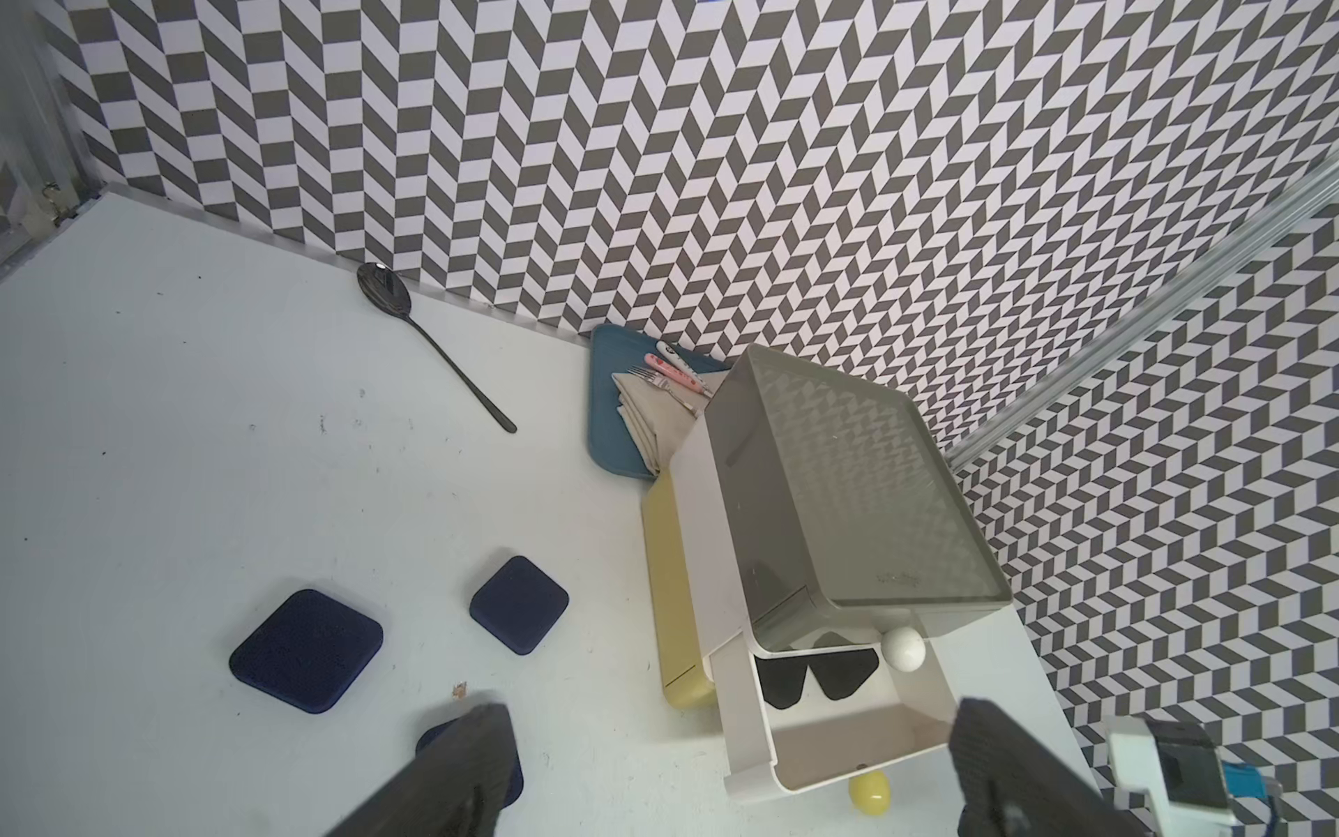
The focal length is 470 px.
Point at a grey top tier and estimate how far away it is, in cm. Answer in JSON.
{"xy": [853, 527], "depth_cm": 31.9}
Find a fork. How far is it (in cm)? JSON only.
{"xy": [648, 376], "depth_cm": 58.0}
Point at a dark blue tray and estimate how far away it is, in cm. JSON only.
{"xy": [621, 347], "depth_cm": 59.6}
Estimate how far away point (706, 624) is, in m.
0.352
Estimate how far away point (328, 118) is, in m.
0.396
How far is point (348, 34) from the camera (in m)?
0.360
